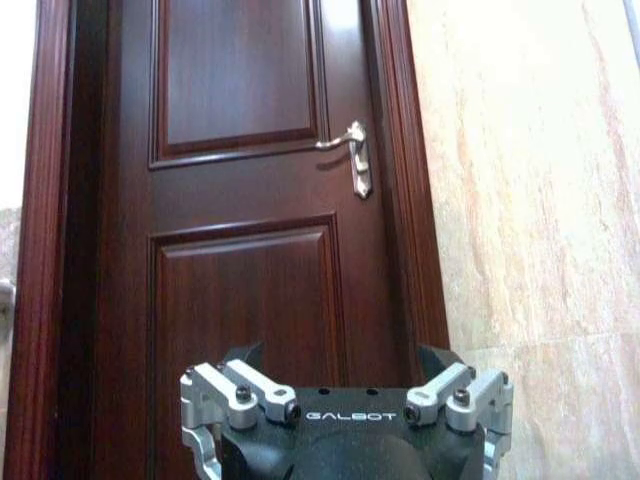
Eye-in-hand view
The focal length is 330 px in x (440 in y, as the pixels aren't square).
Prompt: camera to point (27,179) distance pls
Reply in plain English.
Response: Seen from the camera, point (27,179) lies at a depth of 0.657 m.

Prompt: Could you estimate how far point (620,387) is from the camera? Reply in plain English.
Response: The distance between the camera and point (620,387) comes out to 0.596 m.

Prompt: Find the distance between the door at (240,200) and the camera. Reply in plain English.
Response: Looking through the camera, the door at (240,200) is about 0.762 m away.

Prompt: Does point (128,447) sit beyond the 0.31 m mark from the camera?
Response: yes

Prompt: Quick one: how much further out is point (79,120) than point (537,321)? Reply in plain English.
Response: The depth of point (79,120) exceeds that of point (537,321) by 0.101 m.

Prompt: Please determine how far apart point (79,120) and the door at (240,200) are. Reply in plain English.
Response: The vector from point (79,120) to the door at (240,200) has a length of 0.377 m.

Prompt: Using depth, how far is point (486,104) from point (128,447)? Reply in plain English.
Response: As the crow flies, point (486,104) to point (128,447) is 0.931 m.

